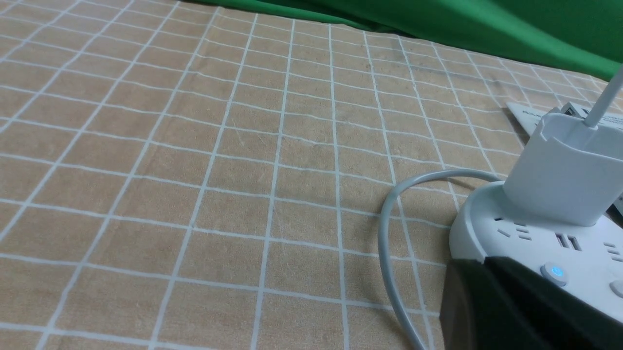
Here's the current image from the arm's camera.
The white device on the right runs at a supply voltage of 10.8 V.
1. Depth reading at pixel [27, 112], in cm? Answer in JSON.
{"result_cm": 37.4}
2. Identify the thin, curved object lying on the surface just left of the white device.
It is a grey cable.
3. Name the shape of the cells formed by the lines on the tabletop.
Four-sided, like squares or rectangles
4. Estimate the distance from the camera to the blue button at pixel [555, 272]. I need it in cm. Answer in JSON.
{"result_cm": 26.8}
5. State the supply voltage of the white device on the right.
10.8 V
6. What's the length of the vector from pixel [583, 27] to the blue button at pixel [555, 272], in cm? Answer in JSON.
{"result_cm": 50.0}
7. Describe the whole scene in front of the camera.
A brown surface marked with a grid of pale lines fills most of the view, with a green backdrop behind it. On the right is a white device with a raised block and a grey cable that curves across the surface. A dark, blurry shape, probably part of the gripper, shows at the bottom right.
